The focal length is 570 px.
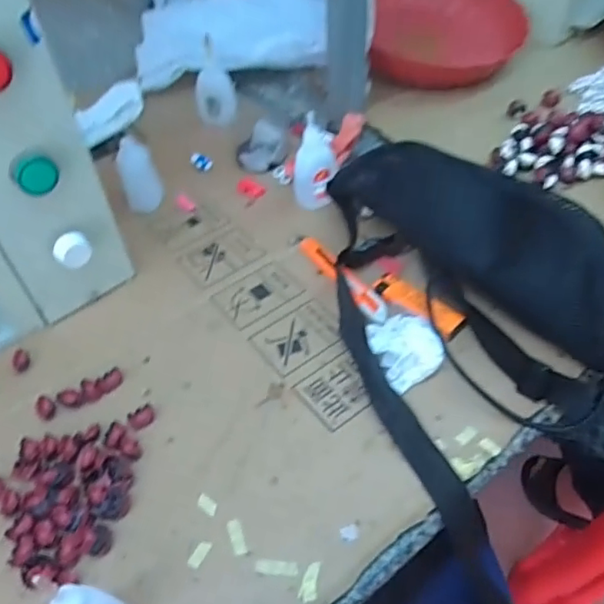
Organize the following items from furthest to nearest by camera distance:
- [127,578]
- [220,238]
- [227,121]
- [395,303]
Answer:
[227,121]
[220,238]
[395,303]
[127,578]

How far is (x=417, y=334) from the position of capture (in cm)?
43.9

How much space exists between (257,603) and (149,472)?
0.12 metres

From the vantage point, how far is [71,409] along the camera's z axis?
17.06 inches

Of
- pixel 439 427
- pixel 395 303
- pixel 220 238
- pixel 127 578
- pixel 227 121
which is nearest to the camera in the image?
pixel 127 578

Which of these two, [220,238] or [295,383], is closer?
[295,383]

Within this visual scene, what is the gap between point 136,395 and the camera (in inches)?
17.36

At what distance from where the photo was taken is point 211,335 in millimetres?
475

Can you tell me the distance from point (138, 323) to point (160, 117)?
32.8cm

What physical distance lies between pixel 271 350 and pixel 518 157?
1.079 feet

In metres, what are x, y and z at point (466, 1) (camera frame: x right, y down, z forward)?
(0.231, -0.423, 0.803)

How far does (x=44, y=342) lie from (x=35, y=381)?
0.04 meters

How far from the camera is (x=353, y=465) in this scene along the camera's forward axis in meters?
0.40

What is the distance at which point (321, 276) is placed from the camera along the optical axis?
510 mm

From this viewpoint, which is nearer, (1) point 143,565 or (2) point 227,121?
(1) point 143,565

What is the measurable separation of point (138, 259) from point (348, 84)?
11.18 inches

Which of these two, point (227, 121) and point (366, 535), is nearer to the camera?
point (366, 535)

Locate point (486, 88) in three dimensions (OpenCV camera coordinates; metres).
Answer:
(0.225, -0.260, 0.694)

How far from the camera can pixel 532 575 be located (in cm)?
95.7

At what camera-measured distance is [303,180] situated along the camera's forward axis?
551 millimetres

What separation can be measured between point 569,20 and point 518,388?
0.56m

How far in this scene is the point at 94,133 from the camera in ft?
2.15

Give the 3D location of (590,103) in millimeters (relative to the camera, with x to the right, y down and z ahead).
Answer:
(330, -227, 652)
